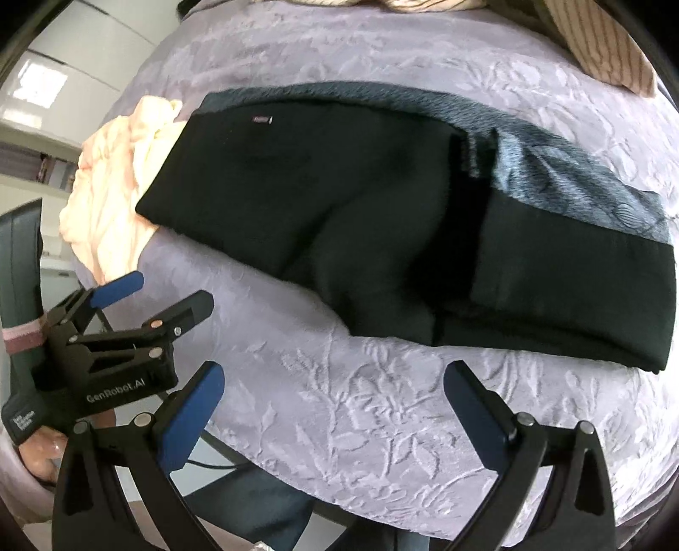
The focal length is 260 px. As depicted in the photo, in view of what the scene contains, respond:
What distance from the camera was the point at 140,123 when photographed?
0.26 metres

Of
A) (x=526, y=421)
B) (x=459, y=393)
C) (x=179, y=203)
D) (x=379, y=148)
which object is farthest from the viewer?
(x=179, y=203)

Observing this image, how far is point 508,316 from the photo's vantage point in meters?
0.14

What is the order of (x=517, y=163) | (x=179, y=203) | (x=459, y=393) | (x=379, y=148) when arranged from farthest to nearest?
(x=179, y=203) → (x=379, y=148) → (x=517, y=163) → (x=459, y=393)

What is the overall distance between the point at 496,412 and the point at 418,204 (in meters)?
0.16

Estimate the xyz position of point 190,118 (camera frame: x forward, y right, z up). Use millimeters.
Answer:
(272, -205, 245)

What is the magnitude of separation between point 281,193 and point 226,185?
6.9cm

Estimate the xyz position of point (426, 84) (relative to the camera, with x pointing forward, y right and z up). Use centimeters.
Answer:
(18.6, 9.2, 20.2)

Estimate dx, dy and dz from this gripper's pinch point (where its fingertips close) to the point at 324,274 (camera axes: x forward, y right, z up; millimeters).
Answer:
(48, -8, 46)

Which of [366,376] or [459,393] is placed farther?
[366,376]

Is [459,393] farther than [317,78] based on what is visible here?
No

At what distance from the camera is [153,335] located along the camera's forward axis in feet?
0.38

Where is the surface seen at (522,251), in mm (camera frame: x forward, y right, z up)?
(146, 132, 26)

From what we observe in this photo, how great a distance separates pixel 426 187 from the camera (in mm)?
181

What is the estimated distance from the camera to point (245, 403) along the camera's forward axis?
0.711 ft

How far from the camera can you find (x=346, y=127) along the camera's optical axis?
204 millimetres

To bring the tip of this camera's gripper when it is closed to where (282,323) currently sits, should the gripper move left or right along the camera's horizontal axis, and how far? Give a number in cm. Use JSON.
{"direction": "left", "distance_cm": 4.4}

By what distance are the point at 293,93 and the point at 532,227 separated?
0.858 feet

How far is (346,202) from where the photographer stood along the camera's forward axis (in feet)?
0.65

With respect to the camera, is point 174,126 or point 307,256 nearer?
point 307,256

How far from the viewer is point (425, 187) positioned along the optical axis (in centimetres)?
18.1

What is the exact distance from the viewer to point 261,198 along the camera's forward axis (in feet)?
0.73

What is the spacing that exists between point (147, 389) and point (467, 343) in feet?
0.63

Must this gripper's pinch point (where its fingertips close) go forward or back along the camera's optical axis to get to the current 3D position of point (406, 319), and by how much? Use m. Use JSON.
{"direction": "forward", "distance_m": 0.038}

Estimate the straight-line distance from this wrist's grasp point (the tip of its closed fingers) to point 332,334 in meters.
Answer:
0.07

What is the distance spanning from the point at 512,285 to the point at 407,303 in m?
0.07

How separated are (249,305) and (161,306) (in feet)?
0.42
